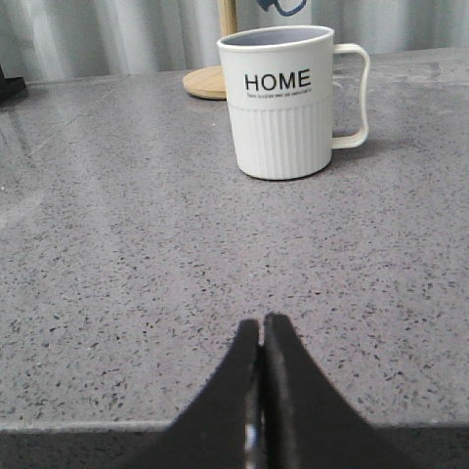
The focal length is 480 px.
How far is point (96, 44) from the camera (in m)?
0.737
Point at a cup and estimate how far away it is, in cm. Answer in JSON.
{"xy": [278, 72], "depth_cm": 31.8}
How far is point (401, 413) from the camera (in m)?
0.177
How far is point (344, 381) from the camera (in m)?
0.192
